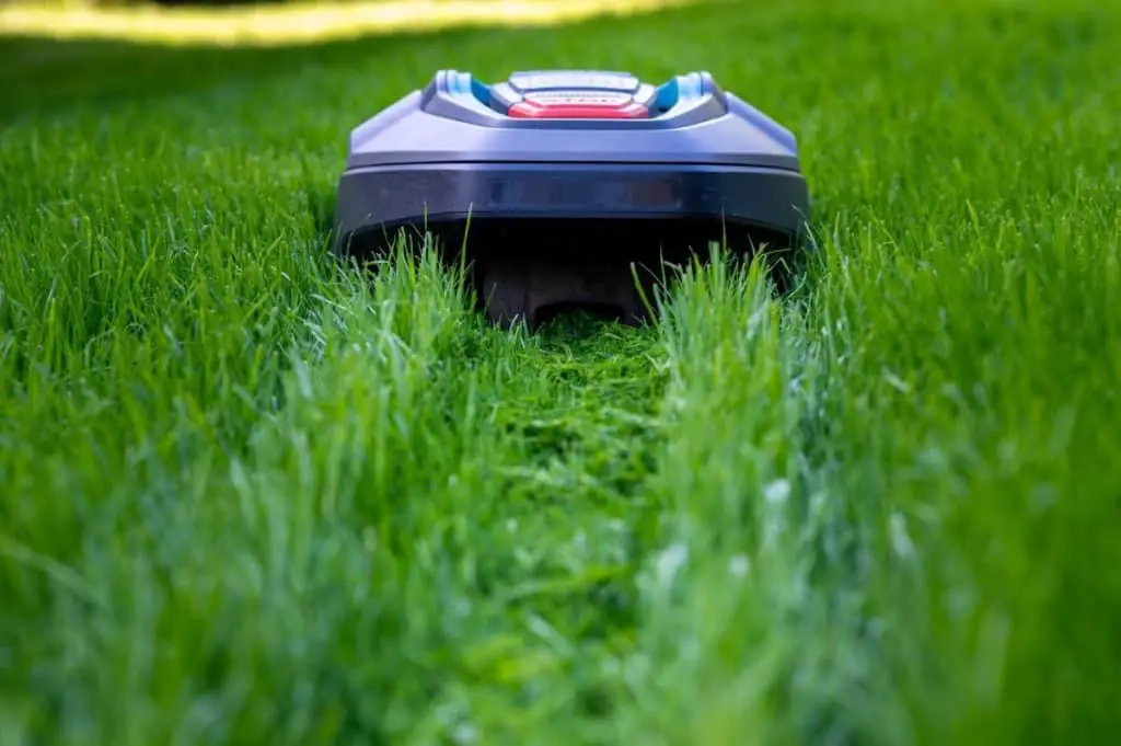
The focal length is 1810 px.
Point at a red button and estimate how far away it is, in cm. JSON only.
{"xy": [577, 106], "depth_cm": 151.8}
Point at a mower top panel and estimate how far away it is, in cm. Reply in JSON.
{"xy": [571, 124], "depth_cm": 147.6}
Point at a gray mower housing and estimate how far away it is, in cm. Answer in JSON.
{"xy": [567, 181], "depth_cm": 144.7}
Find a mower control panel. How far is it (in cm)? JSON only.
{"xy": [576, 94], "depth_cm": 157.0}
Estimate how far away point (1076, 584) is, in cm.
102.1
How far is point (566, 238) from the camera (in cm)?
148.8
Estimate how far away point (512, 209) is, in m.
1.452
